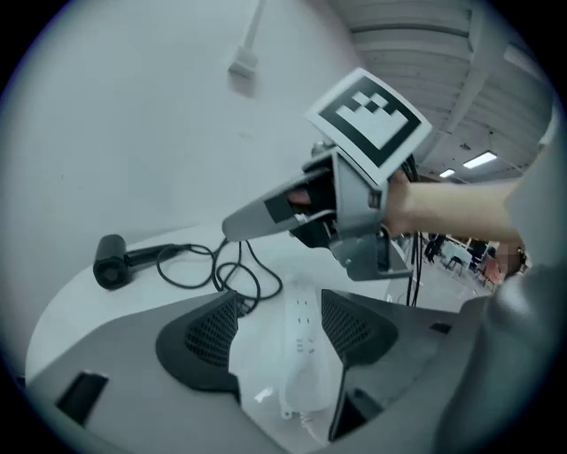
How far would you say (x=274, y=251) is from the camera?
362 mm

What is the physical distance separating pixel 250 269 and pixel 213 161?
0.36 m

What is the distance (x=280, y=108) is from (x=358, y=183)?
61.6 cm

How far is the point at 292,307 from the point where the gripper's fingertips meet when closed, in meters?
0.11

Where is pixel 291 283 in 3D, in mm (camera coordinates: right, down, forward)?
(15, 113, 258)

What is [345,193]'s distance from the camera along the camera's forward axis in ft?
0.32

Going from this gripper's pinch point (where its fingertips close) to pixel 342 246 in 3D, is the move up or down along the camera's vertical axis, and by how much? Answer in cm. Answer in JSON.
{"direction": "up", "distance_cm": 3.5}

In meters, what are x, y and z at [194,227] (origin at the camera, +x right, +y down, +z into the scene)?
(-0.301, 0.001, 0.406)

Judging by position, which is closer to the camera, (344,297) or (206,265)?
(344,297)

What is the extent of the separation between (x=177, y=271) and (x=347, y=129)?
35.3 centimetres

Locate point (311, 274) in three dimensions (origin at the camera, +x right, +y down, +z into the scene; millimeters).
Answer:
(65, 110, 297)

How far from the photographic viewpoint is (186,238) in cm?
34.7

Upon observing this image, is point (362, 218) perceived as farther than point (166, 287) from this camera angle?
No

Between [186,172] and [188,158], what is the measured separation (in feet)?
0.14

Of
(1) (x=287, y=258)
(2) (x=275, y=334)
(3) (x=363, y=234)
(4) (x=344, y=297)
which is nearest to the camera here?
(4) (x=344, y=297)

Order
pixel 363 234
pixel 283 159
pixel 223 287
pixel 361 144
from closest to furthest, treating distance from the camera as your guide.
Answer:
pixel 361 144 < pixel 363 234 < pixel 223 287 < pixel 283 159

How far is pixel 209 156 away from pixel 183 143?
0.295 ft

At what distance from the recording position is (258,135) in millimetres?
459

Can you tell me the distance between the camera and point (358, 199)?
9.8 cm

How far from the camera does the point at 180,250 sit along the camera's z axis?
10.97 inches

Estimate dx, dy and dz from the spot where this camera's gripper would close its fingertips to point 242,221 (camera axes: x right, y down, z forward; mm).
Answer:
(-49, -59, 20)

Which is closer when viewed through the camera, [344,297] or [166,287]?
[344,297]

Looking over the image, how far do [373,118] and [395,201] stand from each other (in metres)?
0.08

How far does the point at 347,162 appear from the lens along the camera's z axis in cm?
9.4

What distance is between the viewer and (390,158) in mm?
80

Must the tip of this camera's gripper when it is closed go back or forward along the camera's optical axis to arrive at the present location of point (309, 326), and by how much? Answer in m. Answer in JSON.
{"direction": "forward", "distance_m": 0.053}

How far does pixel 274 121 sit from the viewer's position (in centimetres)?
48.0
